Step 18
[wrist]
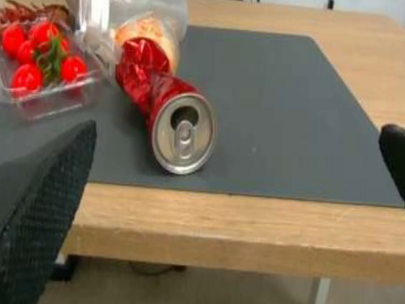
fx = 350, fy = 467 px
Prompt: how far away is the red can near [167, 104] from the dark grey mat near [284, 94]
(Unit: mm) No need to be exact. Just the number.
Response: 218

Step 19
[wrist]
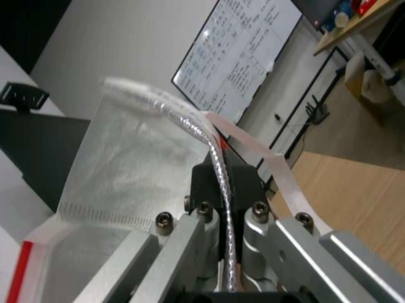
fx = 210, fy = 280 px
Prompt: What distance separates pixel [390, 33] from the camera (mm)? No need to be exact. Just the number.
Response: 1019

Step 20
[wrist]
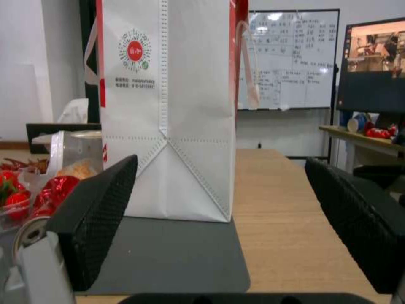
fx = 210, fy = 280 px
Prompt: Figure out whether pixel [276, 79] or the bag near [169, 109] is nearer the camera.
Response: bag near [169, 109]

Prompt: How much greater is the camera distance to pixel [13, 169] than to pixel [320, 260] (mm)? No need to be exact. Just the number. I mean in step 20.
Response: 194

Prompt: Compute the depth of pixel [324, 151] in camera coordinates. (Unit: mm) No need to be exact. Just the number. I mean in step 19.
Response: 2087

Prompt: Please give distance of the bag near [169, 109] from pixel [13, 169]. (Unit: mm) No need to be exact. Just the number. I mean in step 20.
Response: 396

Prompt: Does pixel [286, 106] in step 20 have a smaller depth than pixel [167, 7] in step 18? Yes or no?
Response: No.

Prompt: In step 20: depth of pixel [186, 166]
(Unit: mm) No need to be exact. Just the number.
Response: 308

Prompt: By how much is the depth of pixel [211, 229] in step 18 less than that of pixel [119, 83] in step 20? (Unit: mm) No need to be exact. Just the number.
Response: 53

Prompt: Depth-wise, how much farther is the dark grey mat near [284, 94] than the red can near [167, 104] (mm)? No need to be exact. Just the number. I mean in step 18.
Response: 174

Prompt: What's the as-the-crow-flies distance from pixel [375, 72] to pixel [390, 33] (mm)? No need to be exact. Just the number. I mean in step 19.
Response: 365

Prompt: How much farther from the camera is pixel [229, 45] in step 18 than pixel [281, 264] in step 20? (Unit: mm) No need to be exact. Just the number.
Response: 308

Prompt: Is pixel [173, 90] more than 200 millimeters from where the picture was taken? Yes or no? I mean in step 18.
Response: Yes.

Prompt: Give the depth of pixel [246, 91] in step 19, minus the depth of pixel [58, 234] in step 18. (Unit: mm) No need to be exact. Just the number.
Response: 2355

